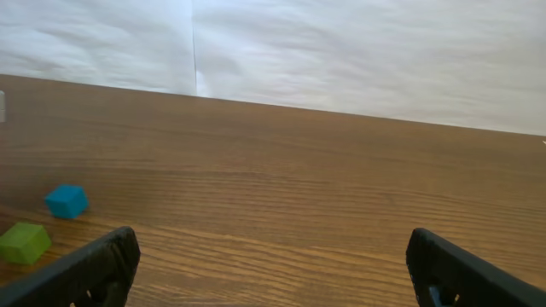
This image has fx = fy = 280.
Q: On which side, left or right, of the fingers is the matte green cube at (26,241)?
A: left
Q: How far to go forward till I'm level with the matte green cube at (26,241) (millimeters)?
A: 110 millimeters
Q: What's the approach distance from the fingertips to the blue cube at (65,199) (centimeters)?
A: 16.9 centimeters
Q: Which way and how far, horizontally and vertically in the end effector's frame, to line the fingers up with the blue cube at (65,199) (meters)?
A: left: 0.232 meters, then down: 0.114 meters
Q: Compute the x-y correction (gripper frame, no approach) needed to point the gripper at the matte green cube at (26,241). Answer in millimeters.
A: left: 228 millimeters, then down: 116 millimeters
